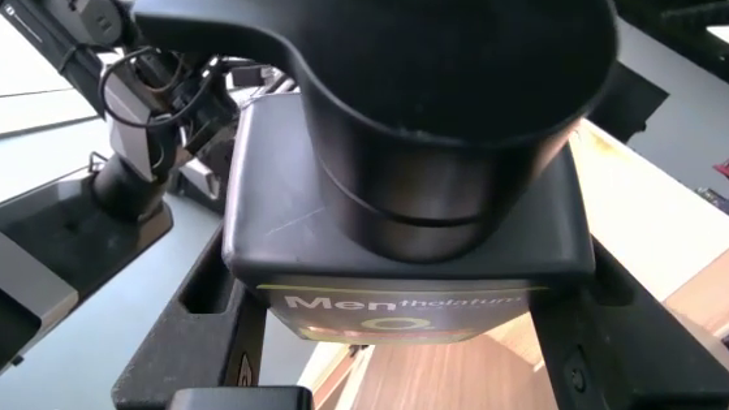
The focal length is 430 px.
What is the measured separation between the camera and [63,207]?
56.1cm

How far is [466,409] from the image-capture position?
2.364 feet

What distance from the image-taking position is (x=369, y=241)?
0.227 ft

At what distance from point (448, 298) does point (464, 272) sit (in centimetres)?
1.4

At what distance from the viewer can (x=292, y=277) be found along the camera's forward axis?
0.075 meters

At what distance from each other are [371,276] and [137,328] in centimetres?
152.3

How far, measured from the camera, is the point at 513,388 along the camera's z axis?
842 mm

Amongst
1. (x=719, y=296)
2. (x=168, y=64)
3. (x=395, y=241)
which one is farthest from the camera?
(x=719, y=296)

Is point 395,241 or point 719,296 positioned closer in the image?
point 395,241

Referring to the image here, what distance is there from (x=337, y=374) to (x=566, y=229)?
3.396 ft

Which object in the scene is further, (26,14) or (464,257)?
(26,14)

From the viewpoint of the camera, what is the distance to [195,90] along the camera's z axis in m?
0.529

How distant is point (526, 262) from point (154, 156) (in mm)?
576

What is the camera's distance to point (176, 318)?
8.0 centimetres

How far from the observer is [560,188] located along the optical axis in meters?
0.079

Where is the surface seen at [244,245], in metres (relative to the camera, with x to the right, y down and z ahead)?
(-0.021, 0.007, 0.073)

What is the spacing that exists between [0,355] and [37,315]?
4.8cm

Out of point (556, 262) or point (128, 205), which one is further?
point (128, 205)

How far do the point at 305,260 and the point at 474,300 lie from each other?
3.6 cm

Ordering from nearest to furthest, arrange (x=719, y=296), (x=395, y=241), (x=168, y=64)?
1. (x=395, y=241)
2. (x=168, y=64)
3. (x=719, y=296)

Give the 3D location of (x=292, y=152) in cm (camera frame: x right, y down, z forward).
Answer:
(-1.3, -1.0, 7.8)

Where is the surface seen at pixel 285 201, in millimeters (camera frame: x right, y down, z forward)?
(-14, -1, 76)

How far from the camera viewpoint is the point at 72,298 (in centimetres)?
50.2
